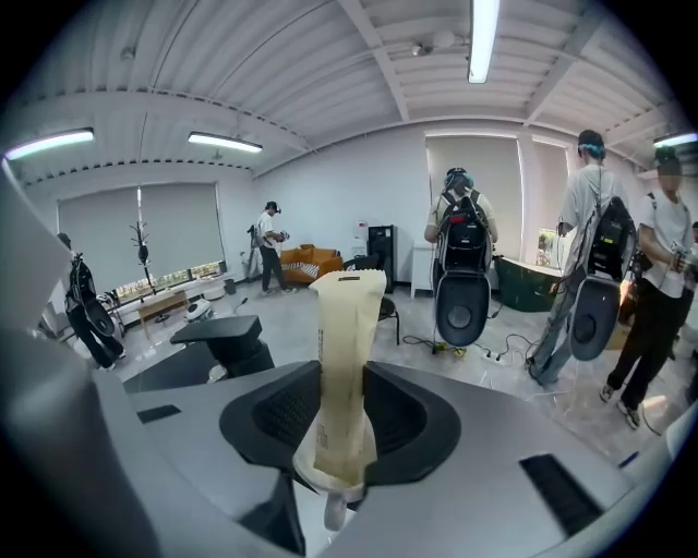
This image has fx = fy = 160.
camera depth of the spot at pixel (385, 340) = 1.53 metres
the spot at pixel (383, 140) z-depth = 2.26 metres
the spot at pixel (304, 299) range from camera = 2.62 metres
larger camera distance the spot at pixel (420, 234) or the spot at pixel (243, 370) = The spot at pixel (420, 234)
